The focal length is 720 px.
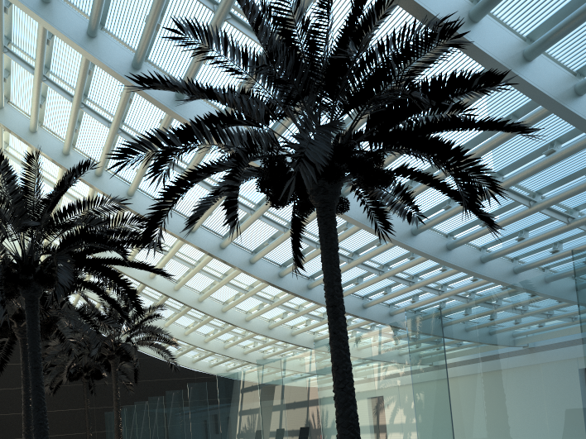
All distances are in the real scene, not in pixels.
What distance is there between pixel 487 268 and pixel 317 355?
23.4ft

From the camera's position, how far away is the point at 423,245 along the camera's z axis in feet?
53.7

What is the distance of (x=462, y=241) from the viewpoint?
1605 centimetres

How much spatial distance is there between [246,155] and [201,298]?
60.7 feet

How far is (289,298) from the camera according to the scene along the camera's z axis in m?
23.1

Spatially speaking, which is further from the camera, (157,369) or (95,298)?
(157,369)

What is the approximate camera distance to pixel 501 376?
7674 mm

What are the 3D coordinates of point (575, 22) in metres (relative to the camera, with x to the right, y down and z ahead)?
(3.58, -2.45, 9.65)

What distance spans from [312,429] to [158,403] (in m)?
12.7

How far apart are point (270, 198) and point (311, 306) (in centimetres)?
1447

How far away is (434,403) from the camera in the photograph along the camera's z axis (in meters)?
8.46

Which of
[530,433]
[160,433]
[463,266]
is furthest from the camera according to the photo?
[160,433]

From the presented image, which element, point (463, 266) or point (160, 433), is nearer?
point (463, 266)

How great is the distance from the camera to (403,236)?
16216mm

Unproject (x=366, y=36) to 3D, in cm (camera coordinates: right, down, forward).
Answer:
(76, -183, 788)

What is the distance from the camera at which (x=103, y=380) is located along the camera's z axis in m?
36.7

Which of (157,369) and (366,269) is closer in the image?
(366,269)

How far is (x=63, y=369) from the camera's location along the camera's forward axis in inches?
1285

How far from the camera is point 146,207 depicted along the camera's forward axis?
20.6 meters

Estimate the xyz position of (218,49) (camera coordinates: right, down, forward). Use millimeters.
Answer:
(-805, -1827, 8519)

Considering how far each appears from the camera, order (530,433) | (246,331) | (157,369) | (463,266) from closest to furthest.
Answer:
(530,433), (463,266), (246,331), (157,369)

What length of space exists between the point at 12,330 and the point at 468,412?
48.3 feet

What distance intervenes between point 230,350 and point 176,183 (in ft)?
79.2
